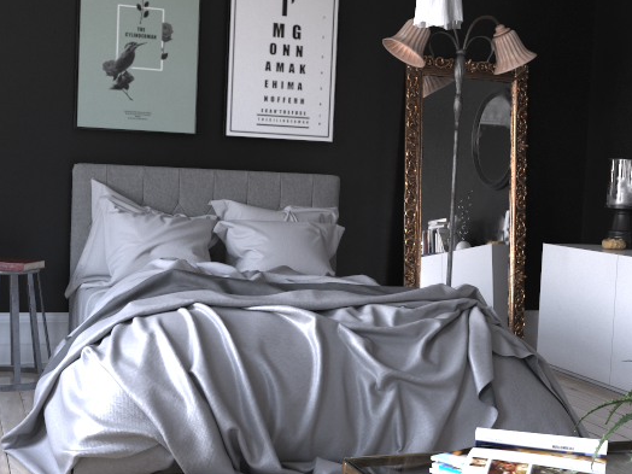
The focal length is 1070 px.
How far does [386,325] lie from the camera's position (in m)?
4.98

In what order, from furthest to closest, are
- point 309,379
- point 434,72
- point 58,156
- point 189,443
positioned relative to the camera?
point 434,72 > point 58,156 > point 309,379 > point 189,443

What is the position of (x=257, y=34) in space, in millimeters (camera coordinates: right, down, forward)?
(-392, -1368, 7280)

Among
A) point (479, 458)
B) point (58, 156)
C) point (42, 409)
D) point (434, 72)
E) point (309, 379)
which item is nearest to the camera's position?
point (479, 458)

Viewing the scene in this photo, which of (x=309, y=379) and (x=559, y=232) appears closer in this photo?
(x=309, y=379)

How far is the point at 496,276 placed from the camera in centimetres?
787

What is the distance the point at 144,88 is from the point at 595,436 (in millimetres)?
3617

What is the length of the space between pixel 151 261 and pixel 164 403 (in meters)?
2.15

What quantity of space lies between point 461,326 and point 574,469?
259 centimetres

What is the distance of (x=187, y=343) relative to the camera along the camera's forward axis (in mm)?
4598

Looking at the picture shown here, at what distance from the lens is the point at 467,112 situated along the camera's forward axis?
7810 millimetres

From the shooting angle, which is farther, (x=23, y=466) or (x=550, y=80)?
(x=550, y=80)

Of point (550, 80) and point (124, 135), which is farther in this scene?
point (550, 80)

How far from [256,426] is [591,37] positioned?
16.5 feet

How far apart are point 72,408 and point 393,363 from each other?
4.58 feet

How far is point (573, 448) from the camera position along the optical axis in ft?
8.36

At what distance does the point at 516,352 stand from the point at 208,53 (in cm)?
328

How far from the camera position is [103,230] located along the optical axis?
6740 mm

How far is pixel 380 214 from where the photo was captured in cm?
771

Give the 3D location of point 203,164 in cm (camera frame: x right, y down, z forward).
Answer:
(-76, -49, 728)

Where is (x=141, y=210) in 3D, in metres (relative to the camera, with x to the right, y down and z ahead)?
(-1.09, -0.17, 6.78)

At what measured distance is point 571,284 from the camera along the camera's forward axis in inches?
283

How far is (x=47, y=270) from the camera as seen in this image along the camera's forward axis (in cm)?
701
